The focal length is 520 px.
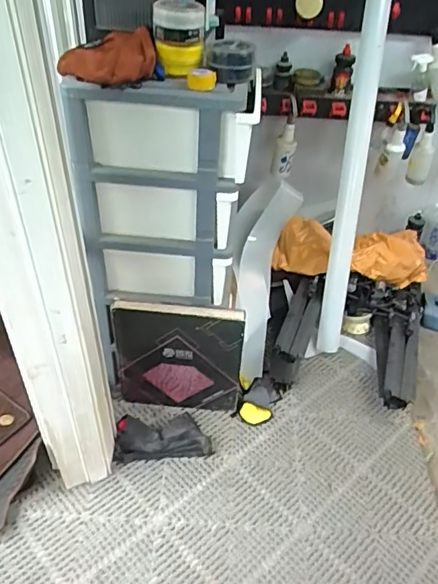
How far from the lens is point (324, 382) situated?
1628 mm

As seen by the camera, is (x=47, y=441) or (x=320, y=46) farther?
(x=320, y=46)

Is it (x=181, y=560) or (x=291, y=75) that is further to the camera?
(x=291, y=75)

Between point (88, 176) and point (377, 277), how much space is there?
97.7 centimetres

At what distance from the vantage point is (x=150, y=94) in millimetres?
983

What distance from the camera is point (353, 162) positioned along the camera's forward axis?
5.027 feet

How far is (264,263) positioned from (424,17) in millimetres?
806

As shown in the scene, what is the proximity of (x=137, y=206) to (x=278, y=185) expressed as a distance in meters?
0.61

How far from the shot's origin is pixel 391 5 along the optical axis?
1.36m

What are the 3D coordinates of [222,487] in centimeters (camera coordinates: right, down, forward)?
(0.8, 53.2, 139.9)

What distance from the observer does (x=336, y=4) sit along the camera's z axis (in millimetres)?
1375

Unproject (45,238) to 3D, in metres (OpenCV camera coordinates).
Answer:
(-0.309, -0.095, 0.935)

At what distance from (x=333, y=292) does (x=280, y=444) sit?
0.50 metres

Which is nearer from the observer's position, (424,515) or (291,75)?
(424,515)

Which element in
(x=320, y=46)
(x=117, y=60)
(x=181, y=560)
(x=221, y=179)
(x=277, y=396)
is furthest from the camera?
(x=277, y=396)

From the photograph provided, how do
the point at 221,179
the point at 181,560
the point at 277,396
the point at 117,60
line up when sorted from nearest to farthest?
1. the point at 117,60
2. the point at 221,179
3. the point at 181,560
4. the point at 277,396

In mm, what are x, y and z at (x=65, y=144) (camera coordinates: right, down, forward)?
(-314, -302, 1084)

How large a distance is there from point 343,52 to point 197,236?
0.69 metres

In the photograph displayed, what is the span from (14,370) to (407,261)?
1269mm

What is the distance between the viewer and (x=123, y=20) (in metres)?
1.13

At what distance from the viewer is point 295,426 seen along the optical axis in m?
1.52

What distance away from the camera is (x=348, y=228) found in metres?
1.57

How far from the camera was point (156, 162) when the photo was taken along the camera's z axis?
1097mm
